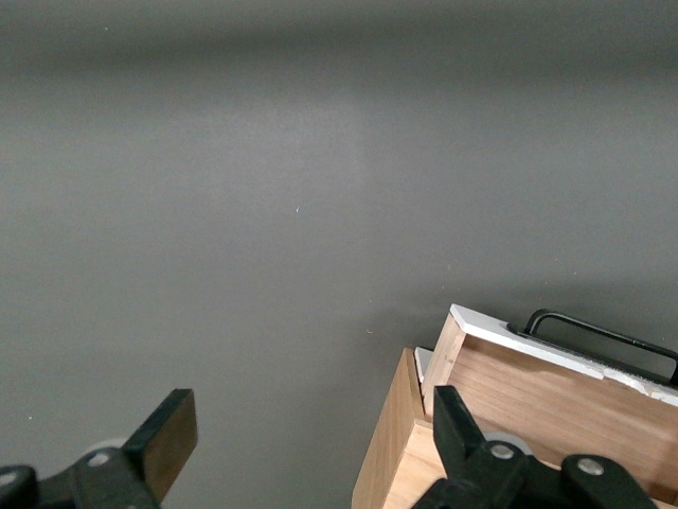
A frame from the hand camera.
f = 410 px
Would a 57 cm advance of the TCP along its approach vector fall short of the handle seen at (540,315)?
No.

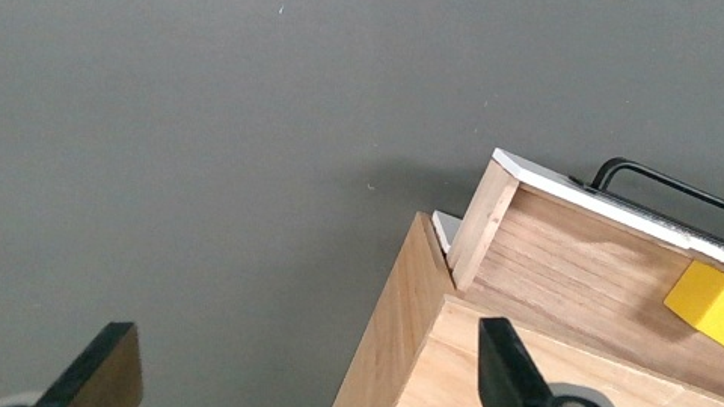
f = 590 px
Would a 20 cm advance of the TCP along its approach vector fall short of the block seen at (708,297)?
Yes.

